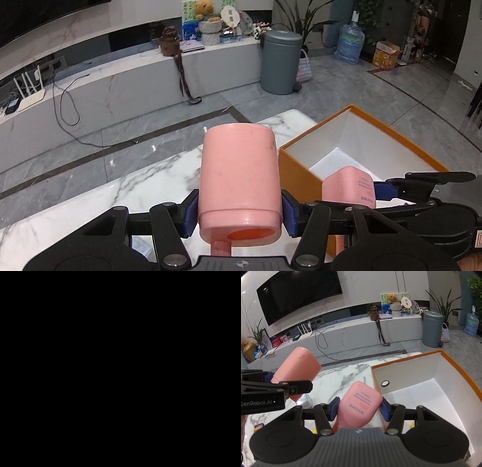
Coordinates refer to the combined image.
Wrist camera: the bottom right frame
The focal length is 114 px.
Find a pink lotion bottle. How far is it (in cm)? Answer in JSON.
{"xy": [359, 403], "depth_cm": 11.2}
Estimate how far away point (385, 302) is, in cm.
119.1
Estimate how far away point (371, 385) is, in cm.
36.4
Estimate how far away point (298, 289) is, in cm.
94.0
